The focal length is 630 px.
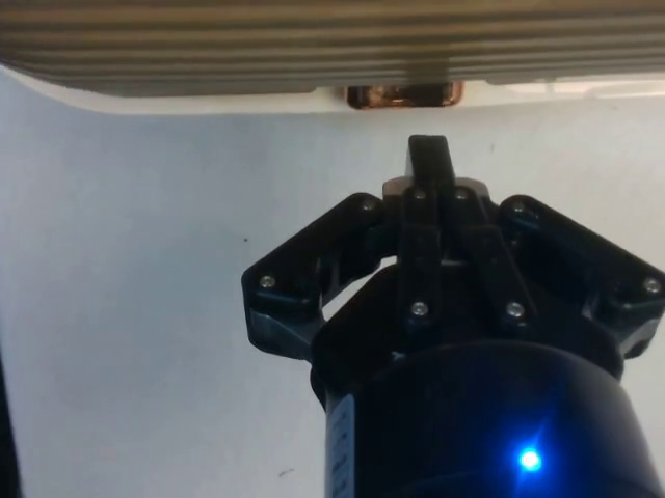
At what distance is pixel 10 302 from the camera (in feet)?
1.545

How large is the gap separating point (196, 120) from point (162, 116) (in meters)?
0.022

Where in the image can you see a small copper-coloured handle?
(405, 94)

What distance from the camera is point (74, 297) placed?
0.466 meters

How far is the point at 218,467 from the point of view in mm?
534

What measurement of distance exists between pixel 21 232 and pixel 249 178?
168mm

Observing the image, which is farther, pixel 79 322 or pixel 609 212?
pixel 79 322

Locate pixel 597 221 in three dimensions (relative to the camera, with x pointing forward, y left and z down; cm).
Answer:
(42.2, -17.5, -2.6)

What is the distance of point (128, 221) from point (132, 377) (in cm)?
13.3

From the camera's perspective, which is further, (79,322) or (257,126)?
(79,322)

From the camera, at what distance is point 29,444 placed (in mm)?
531

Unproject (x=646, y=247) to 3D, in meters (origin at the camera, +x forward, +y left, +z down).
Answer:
(0.429, -0.210, -0.008)

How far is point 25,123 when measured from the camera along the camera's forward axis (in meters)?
0.411

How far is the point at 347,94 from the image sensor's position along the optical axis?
381mm

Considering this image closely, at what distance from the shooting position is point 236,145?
0.410m

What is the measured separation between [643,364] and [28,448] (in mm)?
495

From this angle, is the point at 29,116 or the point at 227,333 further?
the point at 227,333

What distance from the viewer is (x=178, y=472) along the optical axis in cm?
53.8
